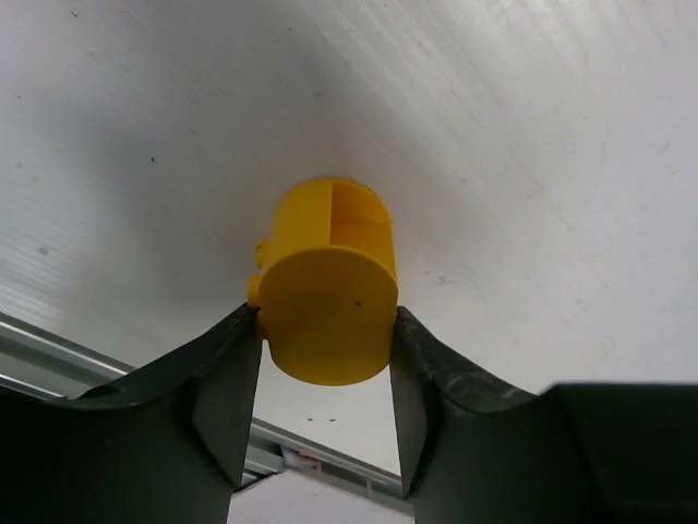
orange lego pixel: x=327, y=283
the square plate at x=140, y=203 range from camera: Square plate not found
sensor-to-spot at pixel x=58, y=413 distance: 43mm
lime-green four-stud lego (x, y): Not visible
